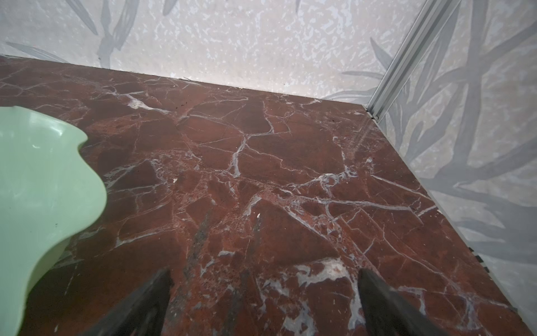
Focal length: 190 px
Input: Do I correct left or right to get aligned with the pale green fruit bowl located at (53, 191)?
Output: Easy: left.
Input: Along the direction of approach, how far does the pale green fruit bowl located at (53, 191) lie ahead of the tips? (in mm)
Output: 72 mm along the approach axis.
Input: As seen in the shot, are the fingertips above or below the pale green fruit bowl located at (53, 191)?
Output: The fingertips appear below the pale green fruit bowl located at (53, 191) in the shot.
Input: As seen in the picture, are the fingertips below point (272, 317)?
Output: No.
